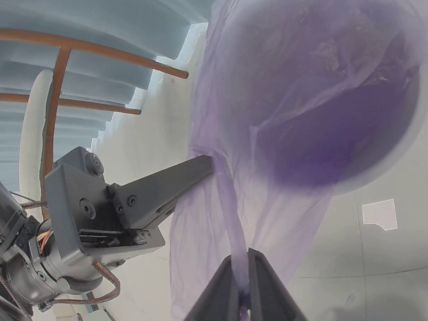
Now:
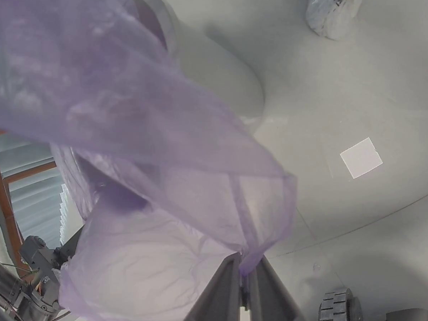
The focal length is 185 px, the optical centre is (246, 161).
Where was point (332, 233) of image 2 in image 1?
[382, 269]
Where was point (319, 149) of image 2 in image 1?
[404, 190]
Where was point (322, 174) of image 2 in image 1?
[398, 213]
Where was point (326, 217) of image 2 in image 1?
[384, 252]
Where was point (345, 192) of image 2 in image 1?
[410, 235]
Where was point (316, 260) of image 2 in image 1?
[355, 291]
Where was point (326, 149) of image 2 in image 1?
[409, 193]
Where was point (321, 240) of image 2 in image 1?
[369, 273]
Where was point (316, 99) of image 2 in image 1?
[416, 148]
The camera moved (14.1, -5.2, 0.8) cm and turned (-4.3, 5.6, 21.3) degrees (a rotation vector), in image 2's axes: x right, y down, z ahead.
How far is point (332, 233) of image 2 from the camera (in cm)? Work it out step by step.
In image 1: (382, 269)
Lens distortion: too large to triangulate
Estimated depth ≈ 32.3 cm
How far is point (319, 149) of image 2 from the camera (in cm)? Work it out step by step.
In image 1: (404, 190)
Lens distortion: too large to triangulate
Estimated depth ≈ 29.5 cm
